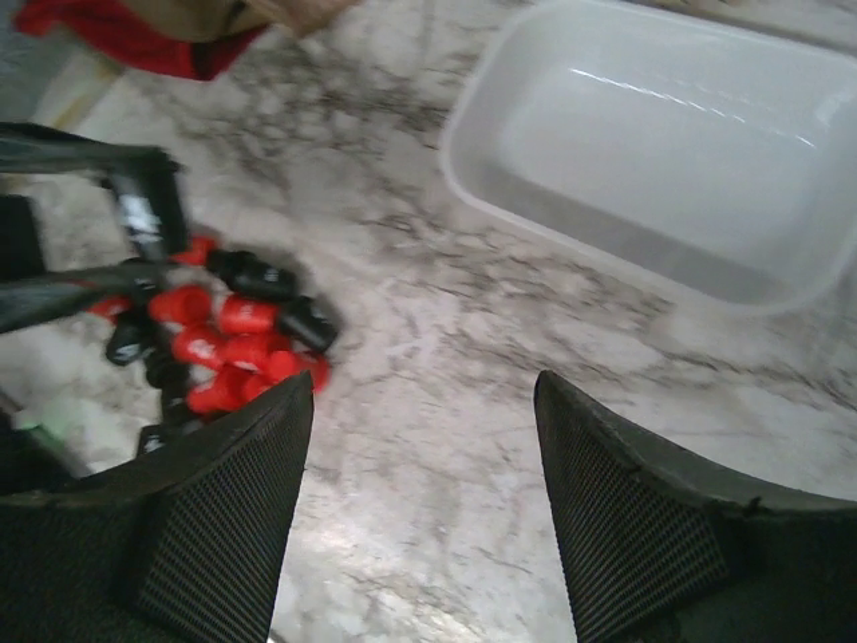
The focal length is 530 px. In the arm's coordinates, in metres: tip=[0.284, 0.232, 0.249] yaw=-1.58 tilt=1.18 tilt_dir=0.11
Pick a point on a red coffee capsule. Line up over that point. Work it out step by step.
Red coffee capsule: pixel (197, 344)
Where the gripper would land: (519, 443)
Offset right in the image ≈ -0.245 m
Offset up in the image ≈ 0.078 m
Image right, in the arm's axes = (cos(yaw), sin(yaw)) = (cos(-1.58), sin(-1.58)) = (-0.009, -1.000)
Image up, in the arm's axes = (-sin(yaw), cos(yaw)) = (1.000, -0.009)
Move = offset right × image right + offset up × image up = -0.245 × (-0.009, -1.000) + 0.078 × (1.000, -0.009) = (0.080, 0.244) m
New position = tip + move = (0.284, 0.232) + (0.080, 0.244) = (0.364, 0.476) m
Distance to move = √(0.080² + 0.244²) = 0.257 m
Lined up to begin with (within 0.02 m)? 0.257 ≥ 0.02, so no
